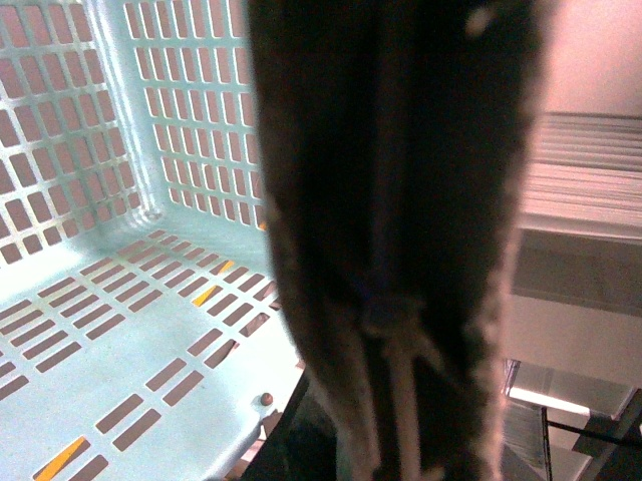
Question: depth check: the surface at 179,347 beyond the surface at 201,112?
Answer: no

Question: depth check: the surface at 129,409 beyond the surface at 144,269?
Answer: no

Question: depth check: the surface at 158,339 beyond the surface at 171,184?
Answer: no

Question: The surface at 33,357 — depth? No need to be exact.
Answer: about 233mm

Question: Roughly how far is the surface at 129,409 from the surface at 158,339 in the actual scene? No need to be exact.
Answer: about 46mm

